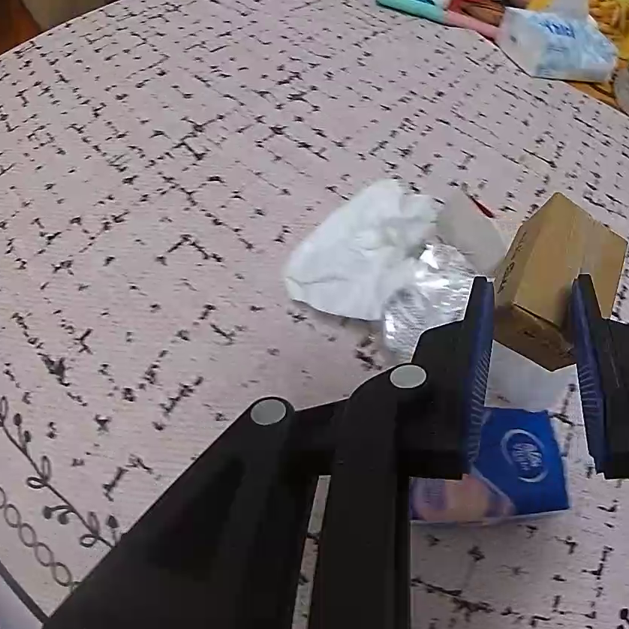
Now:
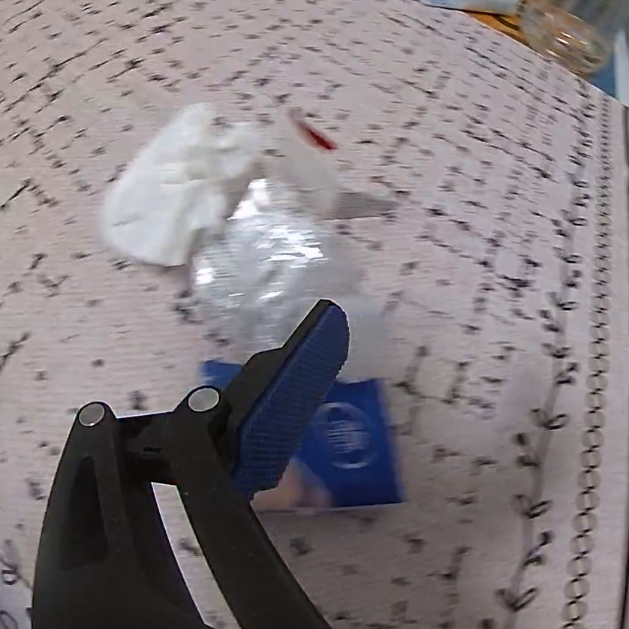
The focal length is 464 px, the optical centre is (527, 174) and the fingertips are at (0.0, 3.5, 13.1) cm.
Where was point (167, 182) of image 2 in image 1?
[367, 249]
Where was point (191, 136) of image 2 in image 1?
[386, 209]
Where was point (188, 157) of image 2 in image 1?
[382, 226]
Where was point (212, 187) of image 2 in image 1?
[401, 252]
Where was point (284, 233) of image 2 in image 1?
[462, 291]
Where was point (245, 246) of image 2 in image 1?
[428, 303]
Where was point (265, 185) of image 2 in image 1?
[435, 249]
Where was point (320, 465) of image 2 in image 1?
[507, 481]
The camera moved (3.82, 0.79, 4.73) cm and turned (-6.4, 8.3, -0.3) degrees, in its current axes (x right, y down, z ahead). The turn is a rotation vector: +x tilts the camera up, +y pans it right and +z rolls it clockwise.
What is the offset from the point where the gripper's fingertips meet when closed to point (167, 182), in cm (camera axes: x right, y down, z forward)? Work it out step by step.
Match in image 1: (367, 249)
Lens distortion: too large to triangulate
Depth by eye ≈ 13.3 cm
Right of the camera ≈ -13.3 cm
Down from the camera ≈ 0.3 cm
Offset = (right, down, depth) − fingertips = (-13.3, 0.3, 13.3) − (0.0, 3.5, 13.1) = (-13.3, -3.2, 0.2) cm
Would closing now pinch that exact spot? no
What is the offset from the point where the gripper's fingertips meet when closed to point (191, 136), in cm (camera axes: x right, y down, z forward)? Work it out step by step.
Match in image 1: (386, 209)
Lens distortion: too large to triangulate
Depth by eye ≈ 14.8 cm
Right of the camera ≈ -13.4 cm
Down from the camera ≈ -1.5 cm
Offset = (right, down, depth) − fingertips = (-13.4, -1.5, 14.8) − (0.0, 3.5, 13.1) = (-13.4, -5.0, 1.7) cm
Would closing now pinch that exact spot? no
